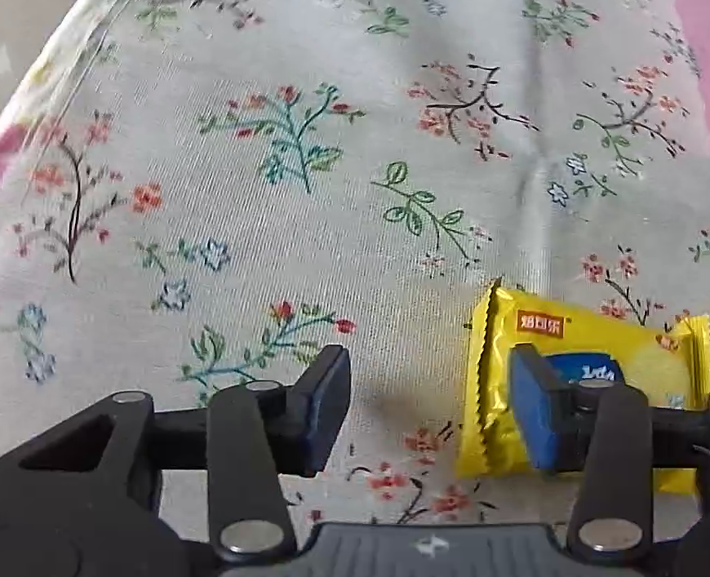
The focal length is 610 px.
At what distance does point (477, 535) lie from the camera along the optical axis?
6.4 cm

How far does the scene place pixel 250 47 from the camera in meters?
0.22

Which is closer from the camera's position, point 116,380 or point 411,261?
point 116,380

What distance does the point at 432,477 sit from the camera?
17.0 cm

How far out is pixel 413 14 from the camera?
9.57 inches

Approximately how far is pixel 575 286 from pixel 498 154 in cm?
5.7

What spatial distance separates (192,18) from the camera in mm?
218

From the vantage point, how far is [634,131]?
0.25m

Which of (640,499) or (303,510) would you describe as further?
(303,510)

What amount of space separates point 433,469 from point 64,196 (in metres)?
0.14

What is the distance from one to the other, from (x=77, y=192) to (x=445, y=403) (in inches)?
5.24

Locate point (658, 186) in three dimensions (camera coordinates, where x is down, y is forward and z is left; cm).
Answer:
(-4.2, 23.5, -13.0)

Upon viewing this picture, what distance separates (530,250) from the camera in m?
0.21

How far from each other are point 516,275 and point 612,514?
14.4 cm

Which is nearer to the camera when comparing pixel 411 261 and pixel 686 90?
pixel 411 261

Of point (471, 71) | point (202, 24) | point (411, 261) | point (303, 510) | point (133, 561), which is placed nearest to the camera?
point (133, 561)

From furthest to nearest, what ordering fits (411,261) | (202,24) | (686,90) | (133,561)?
(686,90)
(202,24)
(411,261)
(133,561)

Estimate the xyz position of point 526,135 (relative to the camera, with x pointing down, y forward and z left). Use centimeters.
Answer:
(-6.0, 22.8, -6.7)

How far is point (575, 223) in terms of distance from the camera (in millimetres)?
216

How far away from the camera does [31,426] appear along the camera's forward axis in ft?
0.49

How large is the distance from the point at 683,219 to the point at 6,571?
0.849 feet

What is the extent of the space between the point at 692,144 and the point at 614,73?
5.2 centimetres

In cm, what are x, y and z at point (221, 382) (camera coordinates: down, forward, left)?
(2.7, 17.0, 3.8)
